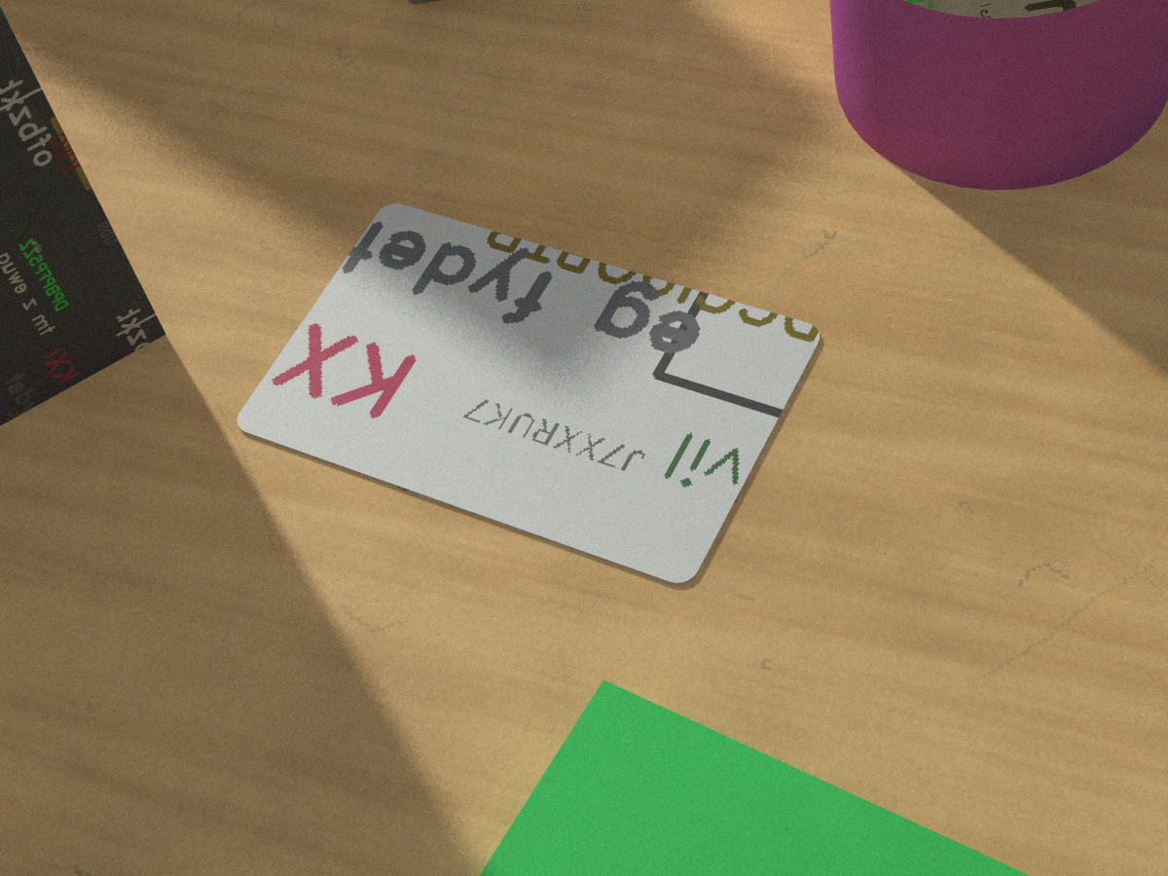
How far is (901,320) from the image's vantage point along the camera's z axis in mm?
336

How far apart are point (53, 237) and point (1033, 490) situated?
0.530ft

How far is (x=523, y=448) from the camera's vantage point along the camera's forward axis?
1.088ft

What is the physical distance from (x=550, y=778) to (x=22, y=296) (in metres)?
0.121

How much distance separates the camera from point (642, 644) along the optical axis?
0.308m

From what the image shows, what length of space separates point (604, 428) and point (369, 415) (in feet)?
0.133

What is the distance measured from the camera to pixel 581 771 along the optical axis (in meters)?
0.293

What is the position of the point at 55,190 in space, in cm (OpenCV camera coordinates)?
(-8.4, -3.9, 32.3)

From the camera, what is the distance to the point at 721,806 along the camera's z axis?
0.939 ft

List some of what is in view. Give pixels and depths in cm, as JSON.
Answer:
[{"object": "card", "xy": [535, 389], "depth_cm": 33.8}]

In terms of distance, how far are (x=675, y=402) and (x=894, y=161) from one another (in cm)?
6.3

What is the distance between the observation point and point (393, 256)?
36.0 centimetres

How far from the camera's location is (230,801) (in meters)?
0.303

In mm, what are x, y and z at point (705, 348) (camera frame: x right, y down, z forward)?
(20, -15, 338)

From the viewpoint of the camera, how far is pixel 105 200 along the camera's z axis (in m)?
0.380

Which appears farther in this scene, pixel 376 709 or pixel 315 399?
pixel 315 399

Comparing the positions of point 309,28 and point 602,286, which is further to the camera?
point 309,28

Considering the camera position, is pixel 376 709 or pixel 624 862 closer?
pixel 624 862
